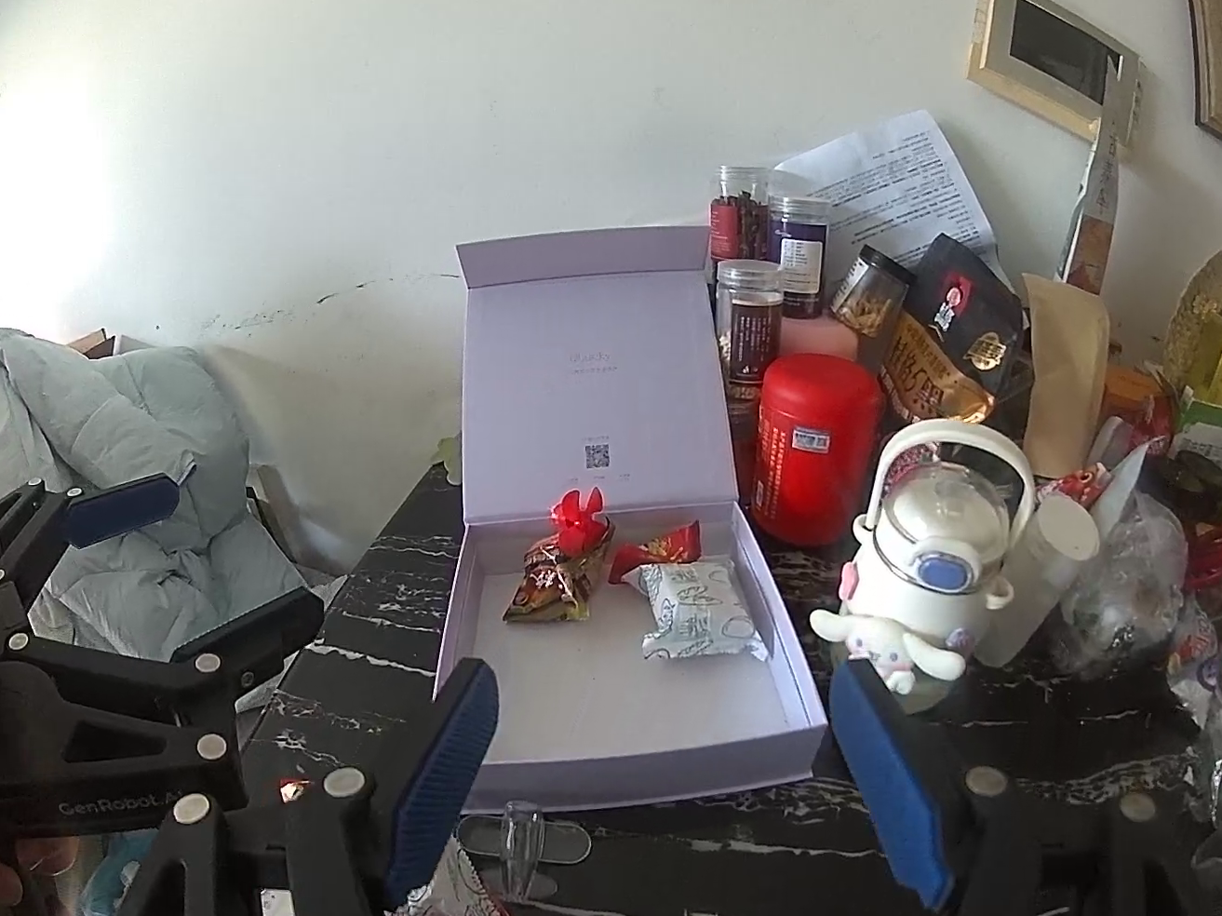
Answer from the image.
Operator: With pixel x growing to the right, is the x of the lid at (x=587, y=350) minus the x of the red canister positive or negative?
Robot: negative
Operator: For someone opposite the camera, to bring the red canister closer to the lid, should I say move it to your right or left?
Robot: right
